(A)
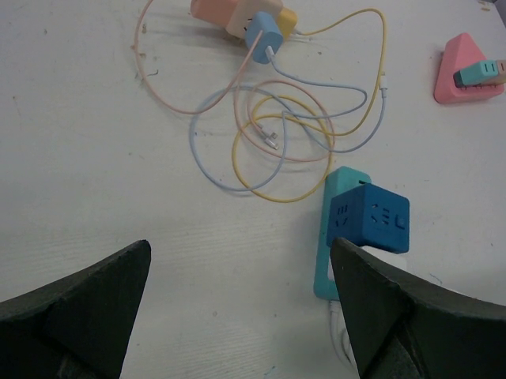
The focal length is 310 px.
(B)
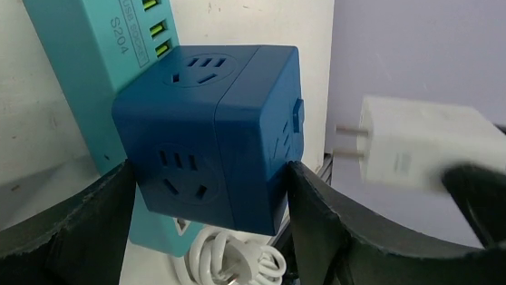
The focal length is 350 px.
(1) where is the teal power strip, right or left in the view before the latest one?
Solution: Right
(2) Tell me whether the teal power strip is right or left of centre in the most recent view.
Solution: Left
